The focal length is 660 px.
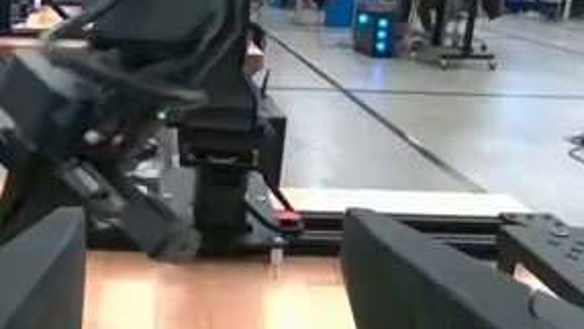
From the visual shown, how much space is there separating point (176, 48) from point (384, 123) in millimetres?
3969

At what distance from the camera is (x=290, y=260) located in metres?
0.68

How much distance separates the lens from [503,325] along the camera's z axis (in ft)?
0.24

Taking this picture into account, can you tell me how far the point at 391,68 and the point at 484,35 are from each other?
1.22 m

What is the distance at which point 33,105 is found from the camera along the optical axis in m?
0.31

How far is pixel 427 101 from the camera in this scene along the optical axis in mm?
4786

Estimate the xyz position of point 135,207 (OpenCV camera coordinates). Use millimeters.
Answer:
(-84, 23, 348)

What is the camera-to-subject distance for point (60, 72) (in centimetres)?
31.4

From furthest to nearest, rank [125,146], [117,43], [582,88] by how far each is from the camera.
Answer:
[582,88] → [125,146] → [117,43]

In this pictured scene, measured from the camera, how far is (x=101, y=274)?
0.60m

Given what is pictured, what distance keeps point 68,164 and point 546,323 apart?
0.958 feet

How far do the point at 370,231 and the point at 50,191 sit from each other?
0.989 ft

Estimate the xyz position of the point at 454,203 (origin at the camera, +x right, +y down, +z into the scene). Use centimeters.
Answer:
(19.3, 4.6, 87.7)

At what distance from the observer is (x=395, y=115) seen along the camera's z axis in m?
4.39

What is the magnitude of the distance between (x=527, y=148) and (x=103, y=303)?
375.4 centimetres

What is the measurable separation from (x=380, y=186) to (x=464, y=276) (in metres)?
3.18

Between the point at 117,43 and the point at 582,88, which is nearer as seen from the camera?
the point at 117,43

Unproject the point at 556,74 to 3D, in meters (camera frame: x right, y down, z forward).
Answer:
(1.966, -0.699, 5.493)

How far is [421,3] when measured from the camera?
5548mm

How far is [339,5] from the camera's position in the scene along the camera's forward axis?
18.463ft

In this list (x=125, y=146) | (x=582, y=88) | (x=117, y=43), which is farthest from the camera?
(x=582, y=88)

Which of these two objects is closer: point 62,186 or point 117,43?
point 117,43
